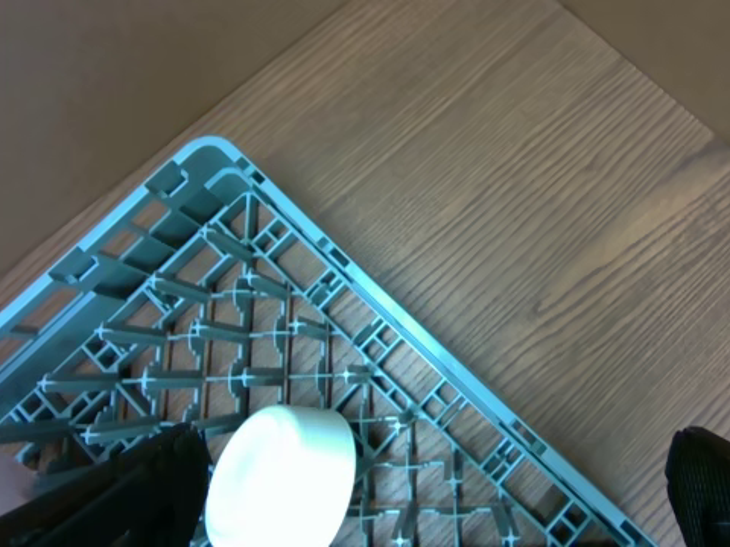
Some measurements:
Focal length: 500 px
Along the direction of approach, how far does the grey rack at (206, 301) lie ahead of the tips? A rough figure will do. approx. 13 in
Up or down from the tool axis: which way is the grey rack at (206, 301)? down
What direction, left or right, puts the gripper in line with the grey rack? left
